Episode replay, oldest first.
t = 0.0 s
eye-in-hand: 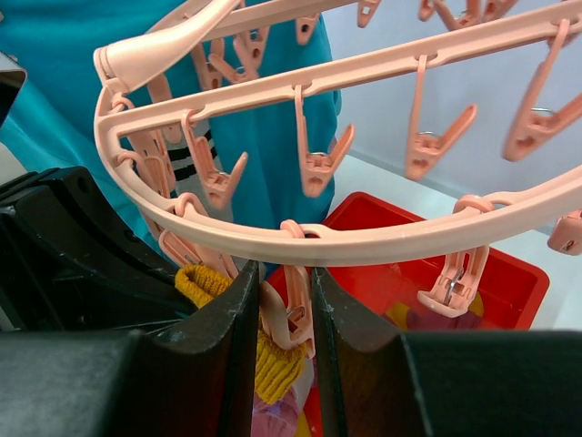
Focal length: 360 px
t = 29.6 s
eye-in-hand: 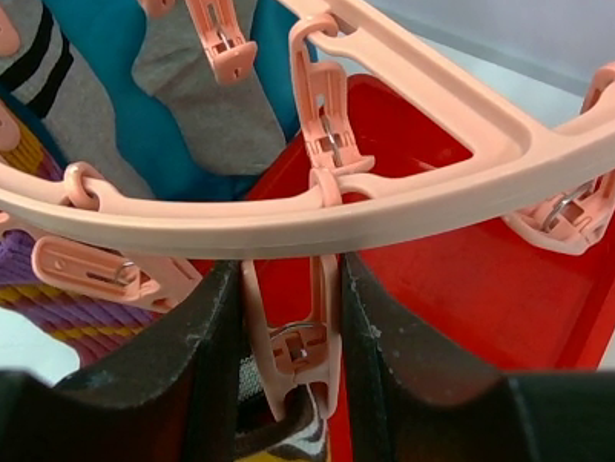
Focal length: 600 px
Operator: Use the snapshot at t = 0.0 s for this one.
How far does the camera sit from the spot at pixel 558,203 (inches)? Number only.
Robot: 4.4
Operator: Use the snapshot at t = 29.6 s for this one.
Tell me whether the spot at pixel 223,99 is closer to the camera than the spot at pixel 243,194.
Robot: Yes.
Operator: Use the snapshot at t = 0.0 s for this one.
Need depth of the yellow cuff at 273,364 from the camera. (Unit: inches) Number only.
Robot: 6.2
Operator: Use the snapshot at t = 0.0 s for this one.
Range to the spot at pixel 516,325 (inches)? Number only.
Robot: 15.6
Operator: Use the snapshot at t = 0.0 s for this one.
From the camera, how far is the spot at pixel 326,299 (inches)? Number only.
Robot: 3.9
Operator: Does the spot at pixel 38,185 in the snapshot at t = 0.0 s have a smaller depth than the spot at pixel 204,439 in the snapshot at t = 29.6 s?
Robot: No.
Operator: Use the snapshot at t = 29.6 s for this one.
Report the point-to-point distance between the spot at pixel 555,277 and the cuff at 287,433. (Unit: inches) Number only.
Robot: 16.3
